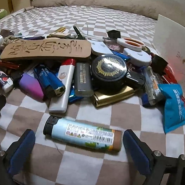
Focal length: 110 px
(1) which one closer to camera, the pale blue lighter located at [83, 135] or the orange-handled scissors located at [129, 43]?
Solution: pale blue lighter
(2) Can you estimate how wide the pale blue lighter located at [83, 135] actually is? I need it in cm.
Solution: 2.3
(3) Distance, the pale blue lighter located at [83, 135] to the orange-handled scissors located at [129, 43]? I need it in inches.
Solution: 8.1
